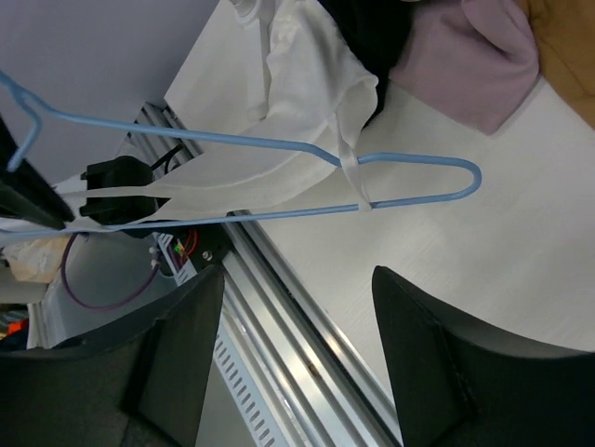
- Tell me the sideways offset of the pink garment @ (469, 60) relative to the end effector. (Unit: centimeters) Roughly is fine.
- 15cm right to line up with the pink garment @ (469, 60).
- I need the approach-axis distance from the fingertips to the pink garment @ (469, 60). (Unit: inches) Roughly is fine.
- Roughly 9in.
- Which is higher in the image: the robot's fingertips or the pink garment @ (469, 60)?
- The pink garment @ (469, 60) is higher in the image.
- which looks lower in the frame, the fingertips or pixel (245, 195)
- The fingertips are lower in the frame.
